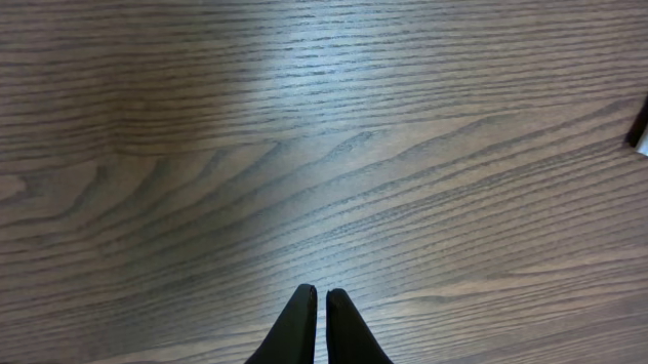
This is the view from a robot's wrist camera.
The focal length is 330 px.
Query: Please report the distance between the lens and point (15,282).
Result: 0.185 m
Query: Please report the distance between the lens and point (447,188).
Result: 0.220 m
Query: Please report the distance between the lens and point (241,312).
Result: 0.218 m
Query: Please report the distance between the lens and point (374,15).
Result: 0.180 m
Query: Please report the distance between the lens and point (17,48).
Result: 0.154 m
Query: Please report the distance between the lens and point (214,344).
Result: 0.222 m
